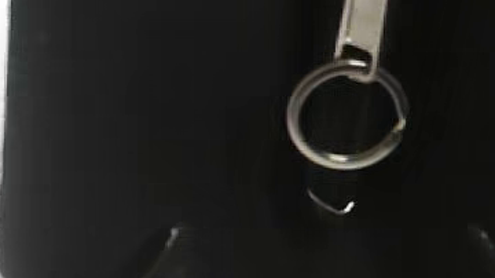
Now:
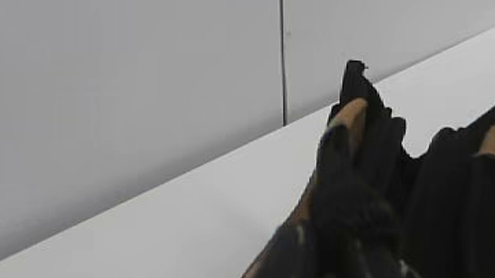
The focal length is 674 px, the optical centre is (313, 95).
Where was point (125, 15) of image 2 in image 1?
out of view
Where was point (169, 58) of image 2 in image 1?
out of view
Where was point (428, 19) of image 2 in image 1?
out of view
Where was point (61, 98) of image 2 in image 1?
out of view
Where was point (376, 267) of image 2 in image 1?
on the gripper
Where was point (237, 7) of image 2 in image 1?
out of view
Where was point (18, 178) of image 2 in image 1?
out of view
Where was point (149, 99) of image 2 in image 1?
out of view
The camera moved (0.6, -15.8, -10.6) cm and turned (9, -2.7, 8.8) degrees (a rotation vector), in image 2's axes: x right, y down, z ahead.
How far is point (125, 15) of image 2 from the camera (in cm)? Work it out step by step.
Same point in image 1: out of view, so can't triangulate
Estimated depth ≈ 51.3 cm
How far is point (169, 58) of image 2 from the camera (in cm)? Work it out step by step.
Same point in image 1: out of view, so can't triangulate
Estimated depth ≈ 55.6 cm
